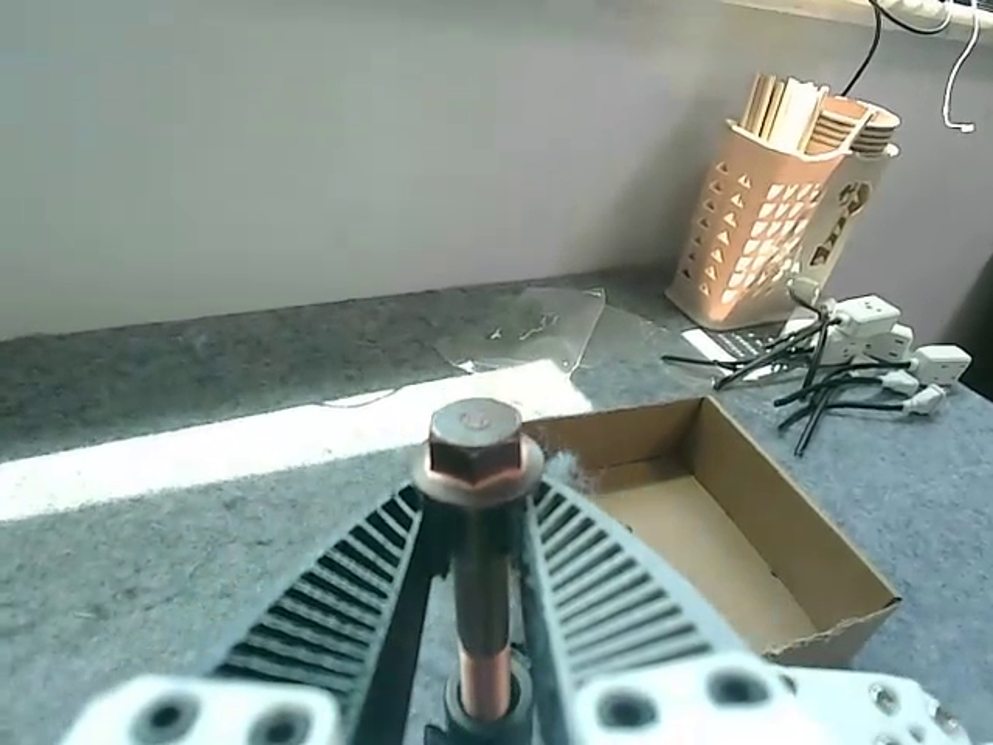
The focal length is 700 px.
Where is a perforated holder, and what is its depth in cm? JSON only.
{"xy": [764, 193], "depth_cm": 53.3}
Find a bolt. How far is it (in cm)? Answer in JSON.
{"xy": [474, 441], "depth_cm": 11.4}
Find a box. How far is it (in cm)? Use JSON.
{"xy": [674, 469], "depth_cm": 44.4}
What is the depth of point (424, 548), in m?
0.115
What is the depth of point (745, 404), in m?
0.522
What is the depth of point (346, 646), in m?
0.089
